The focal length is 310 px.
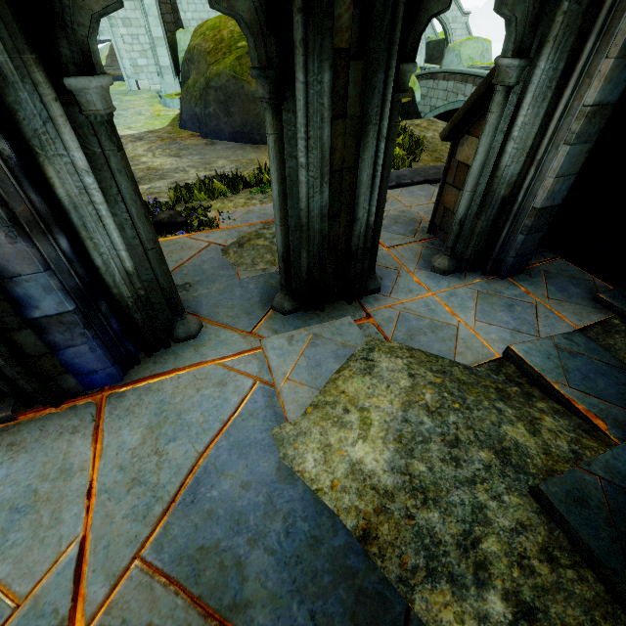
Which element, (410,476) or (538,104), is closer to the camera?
(410,476)

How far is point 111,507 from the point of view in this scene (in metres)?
2.15

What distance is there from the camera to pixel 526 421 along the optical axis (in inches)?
94.0

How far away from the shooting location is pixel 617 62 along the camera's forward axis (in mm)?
2592

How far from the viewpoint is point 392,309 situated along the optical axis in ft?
12.0

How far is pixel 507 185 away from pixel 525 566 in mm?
3411

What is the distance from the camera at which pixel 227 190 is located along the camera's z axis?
6.47 metres

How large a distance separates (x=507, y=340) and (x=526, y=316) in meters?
0.54

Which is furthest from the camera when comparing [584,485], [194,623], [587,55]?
[587,55]

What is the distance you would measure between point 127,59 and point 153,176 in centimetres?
1608

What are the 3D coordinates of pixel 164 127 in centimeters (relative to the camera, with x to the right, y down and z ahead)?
(-559, -699, 1180)

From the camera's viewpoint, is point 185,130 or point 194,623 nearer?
point 194,623

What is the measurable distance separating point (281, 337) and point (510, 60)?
3.22m

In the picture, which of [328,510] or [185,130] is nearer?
[328,510]

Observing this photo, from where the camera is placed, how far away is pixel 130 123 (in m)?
12.3

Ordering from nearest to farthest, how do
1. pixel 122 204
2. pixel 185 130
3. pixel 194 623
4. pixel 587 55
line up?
pixel 194 623 → pixel 122 204 → pixel 587 55 → pixel 185 130

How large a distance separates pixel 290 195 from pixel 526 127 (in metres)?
2.42

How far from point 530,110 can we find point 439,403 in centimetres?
288

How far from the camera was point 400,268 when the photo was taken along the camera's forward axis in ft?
14.0

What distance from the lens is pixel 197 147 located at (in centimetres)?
993

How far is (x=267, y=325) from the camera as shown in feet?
11.3

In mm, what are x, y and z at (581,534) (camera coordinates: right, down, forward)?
(1443, 1191, 1683)

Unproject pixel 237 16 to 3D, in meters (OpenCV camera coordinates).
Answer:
(-0.46, -1.82, 1.92)
